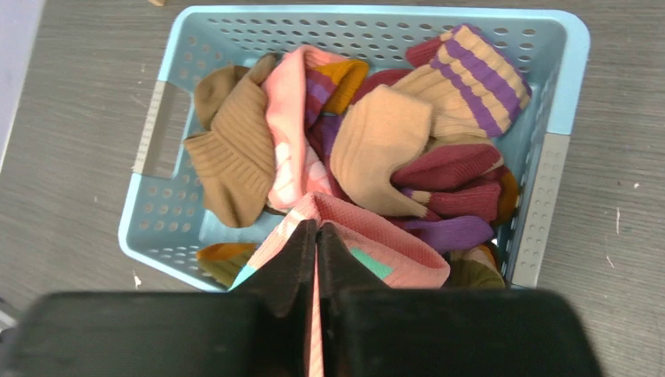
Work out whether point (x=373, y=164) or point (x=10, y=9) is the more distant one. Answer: Point (x=10, y=9).
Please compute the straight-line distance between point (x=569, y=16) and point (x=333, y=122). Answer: 167 mm.
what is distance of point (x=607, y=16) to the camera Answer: 263 mm.
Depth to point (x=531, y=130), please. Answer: 262 mm.
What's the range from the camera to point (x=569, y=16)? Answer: 197 mm.
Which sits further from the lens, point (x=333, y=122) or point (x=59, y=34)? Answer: Point (x=59, y=34).
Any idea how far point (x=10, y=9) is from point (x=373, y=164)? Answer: 676 mm.
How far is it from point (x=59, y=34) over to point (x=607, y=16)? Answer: 632 mm.
